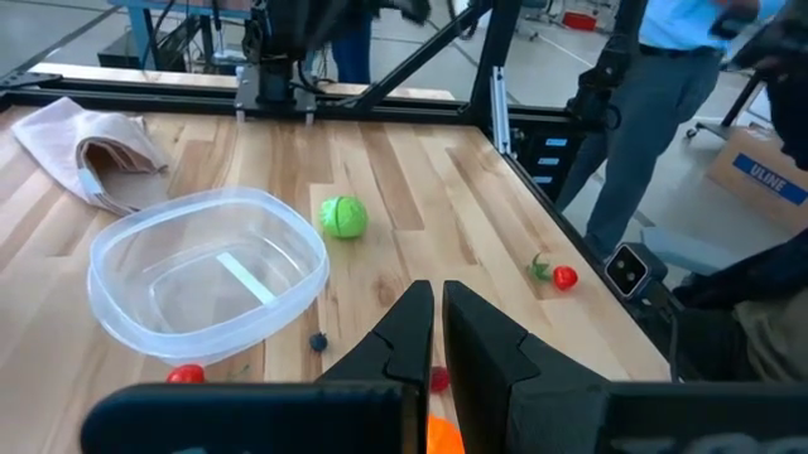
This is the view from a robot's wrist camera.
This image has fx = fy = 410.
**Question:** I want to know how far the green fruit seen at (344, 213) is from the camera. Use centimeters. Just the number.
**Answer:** 44.1

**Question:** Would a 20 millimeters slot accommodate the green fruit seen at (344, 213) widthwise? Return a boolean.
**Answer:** False

